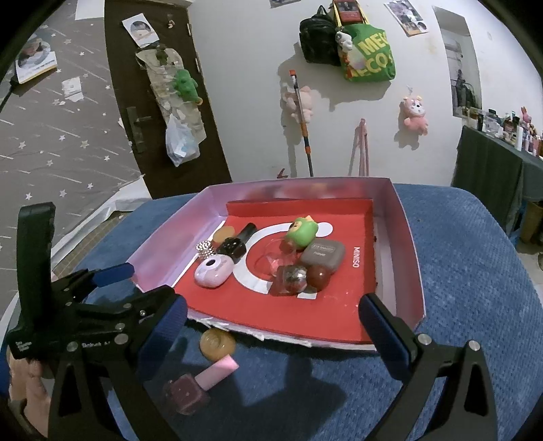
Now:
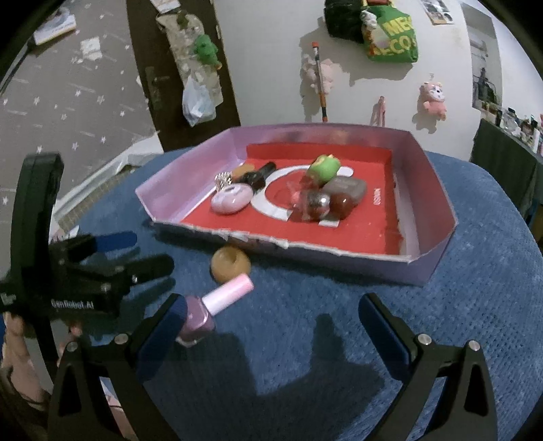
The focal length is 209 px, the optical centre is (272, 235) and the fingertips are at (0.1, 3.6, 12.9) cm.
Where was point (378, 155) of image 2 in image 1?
[357, 206]
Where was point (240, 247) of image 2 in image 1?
[223, 329]
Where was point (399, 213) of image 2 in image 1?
[378, 273]
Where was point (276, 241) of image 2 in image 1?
[253, 334]
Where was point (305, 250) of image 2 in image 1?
[280, 341]
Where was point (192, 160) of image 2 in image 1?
[175, 223]
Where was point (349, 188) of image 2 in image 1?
[326, 255]
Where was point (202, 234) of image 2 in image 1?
[188, 317]
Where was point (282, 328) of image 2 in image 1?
[266, 400]
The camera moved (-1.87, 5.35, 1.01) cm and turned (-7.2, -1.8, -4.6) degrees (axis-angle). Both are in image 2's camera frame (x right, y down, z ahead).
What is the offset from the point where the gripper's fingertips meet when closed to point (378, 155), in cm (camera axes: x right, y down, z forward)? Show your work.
Match in image 1: (357, 206)
Lens distortion: too large to triangulate
Depth by eye ≈ 27.1 cm
Right of the camera ≈ 16.2 cm
Down from the camera ≈ -12.3 cm
Offset = (right, down, depth) − fingertips = (16.2, -12.3, 27.1) − (0.1, 3.6, 12.9) = (16.1, -15.9, 14.2) cm
Between the fingers? no
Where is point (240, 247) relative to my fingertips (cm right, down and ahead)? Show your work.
Match in image 1: (223, 329)
Lens distortion: too large to triangulate
Depth by eye ≈ 18.7 cm
Right of the camera = (x − centre x) × depth / focal length = (240 − 272) × 18.7 / 209 = -2.9 cm
Down from the camera = (y − centre y) × depth / focal length = (247 − 235) × 18.7 / 209 = 1.1 cm
Offset = (right, down, depth) − fingertips = (-2.9, 1.1, 18.7) − (0.1, 3.6, 12.9) = (-3.0, -2.5, 5.8) cm
Between the fingers? no
